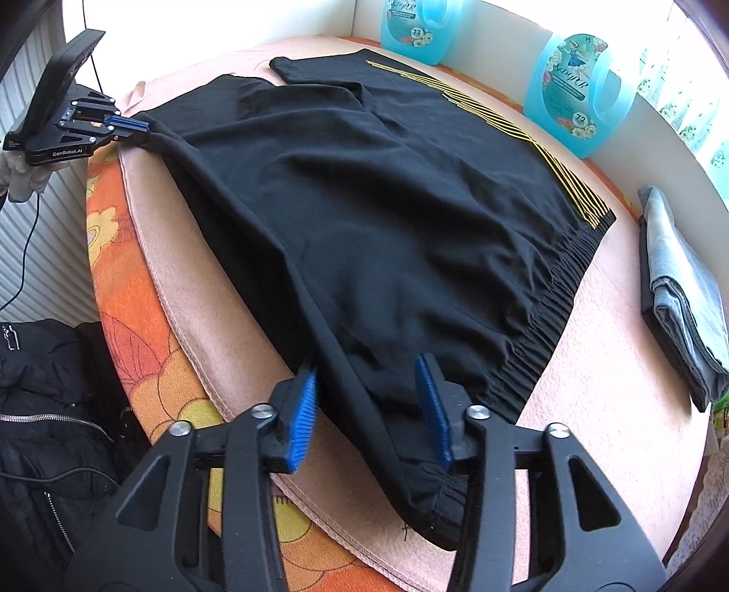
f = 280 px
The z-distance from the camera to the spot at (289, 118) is 19.6 centimetres.
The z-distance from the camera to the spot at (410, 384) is 12.6 centimetres.
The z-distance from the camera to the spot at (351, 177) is 17.5 centimetres.
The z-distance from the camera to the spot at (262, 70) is 30.2 centimetres.
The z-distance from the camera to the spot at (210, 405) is 11.3 centimetres.
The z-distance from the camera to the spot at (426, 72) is 36.9 centimetres.
